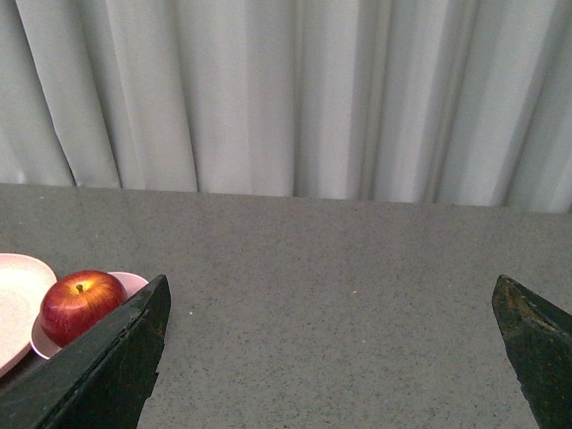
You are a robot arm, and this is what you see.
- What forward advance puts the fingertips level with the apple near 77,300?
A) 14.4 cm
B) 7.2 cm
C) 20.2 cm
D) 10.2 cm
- C) 20.2 cm
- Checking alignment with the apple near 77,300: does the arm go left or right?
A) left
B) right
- A) left
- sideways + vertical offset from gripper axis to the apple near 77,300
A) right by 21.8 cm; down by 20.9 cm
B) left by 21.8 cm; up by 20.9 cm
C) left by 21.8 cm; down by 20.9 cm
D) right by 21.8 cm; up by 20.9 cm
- C) left by 21.8 cm; down by 20.9 cm
